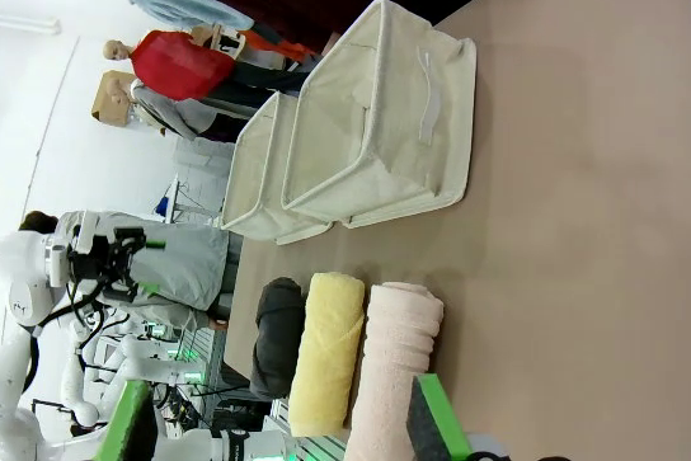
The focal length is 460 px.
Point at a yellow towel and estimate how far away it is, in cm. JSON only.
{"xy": [328, 354], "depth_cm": 58.8}
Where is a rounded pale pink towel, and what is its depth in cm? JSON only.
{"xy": [404, 310], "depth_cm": 44.9}
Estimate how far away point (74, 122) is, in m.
4.53
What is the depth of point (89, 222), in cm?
77.4
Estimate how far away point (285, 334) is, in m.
0.77
